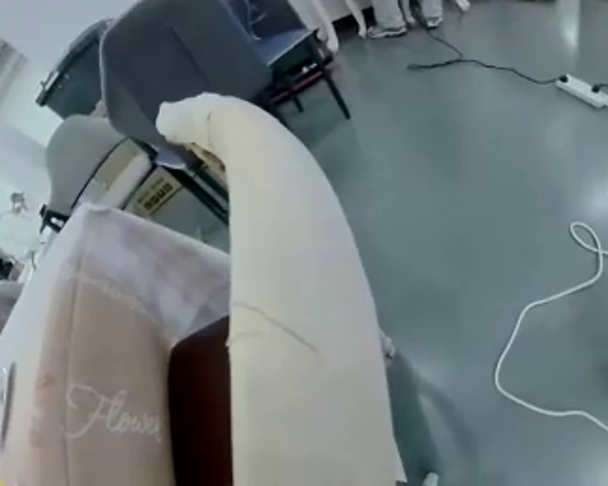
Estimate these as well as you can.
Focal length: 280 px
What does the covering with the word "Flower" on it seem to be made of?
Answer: It seems to be made of thin fabric.
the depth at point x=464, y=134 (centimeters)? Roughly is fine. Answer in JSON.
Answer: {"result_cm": 100}
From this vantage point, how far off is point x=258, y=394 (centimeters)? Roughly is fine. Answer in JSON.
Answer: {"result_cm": 6}
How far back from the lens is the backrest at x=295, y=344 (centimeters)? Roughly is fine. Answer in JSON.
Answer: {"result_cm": 7}
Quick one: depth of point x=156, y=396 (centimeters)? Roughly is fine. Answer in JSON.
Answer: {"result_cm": 36}
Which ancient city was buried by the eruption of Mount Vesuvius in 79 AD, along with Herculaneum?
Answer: Pompeii
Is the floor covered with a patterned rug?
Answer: No, the floor is smooth and plain.
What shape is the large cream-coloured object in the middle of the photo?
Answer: Long and curved, narrowing at the top
